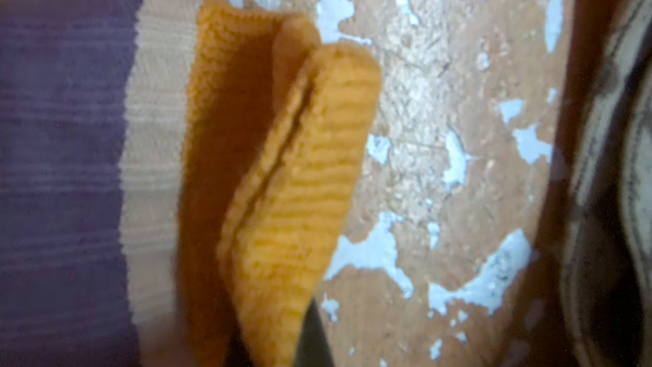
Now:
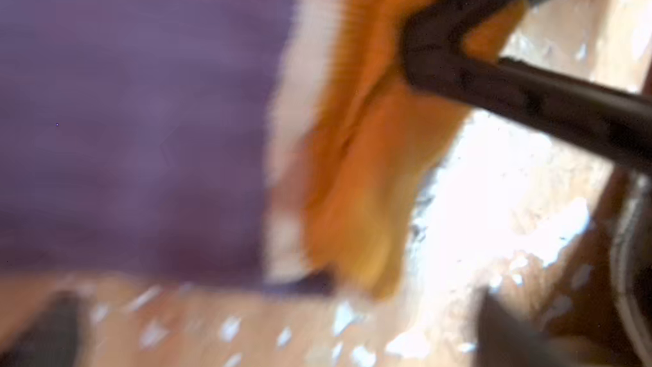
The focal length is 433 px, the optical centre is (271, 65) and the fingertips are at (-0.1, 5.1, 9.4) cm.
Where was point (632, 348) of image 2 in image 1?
out of view
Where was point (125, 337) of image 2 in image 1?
out of view
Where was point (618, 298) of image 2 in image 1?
[575, 344]
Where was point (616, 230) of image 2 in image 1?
[562, 259]
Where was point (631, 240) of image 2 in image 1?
[580, 270]
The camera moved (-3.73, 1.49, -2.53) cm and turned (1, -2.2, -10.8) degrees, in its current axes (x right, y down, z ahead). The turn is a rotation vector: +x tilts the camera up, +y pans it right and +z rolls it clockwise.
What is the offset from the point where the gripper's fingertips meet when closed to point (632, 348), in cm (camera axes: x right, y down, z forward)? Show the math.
Same point in image 1: out of view, so can't triangulate
Depth by eye ≈ 13.1 cm
Right of the camera ≈ 10.9 cm
Down from the camera ≈ 8.0 cm
Offset = (right, down, depth) - fingertips = (10.9, 8.0, 13.1) - (-0.1, 5.1, 9.4) = (11.0, 2.9, 3.7) cm
Between the fingers? no
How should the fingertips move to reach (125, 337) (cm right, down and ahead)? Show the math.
Same point in image 1: out of view, so can't triangulate
Depth by eye ≈ 12.8 cm
Right of the camera ≈ -4.3 cm
Down from the camera ≈ 7.5 cm
Offset = (right, down, depth) - fingertips = (-4.3, 7.5, 12.8) - (-0.1, 5.1, 9.4) = (-4.2, 2.4, 3.4) cm
Between the fingers? no
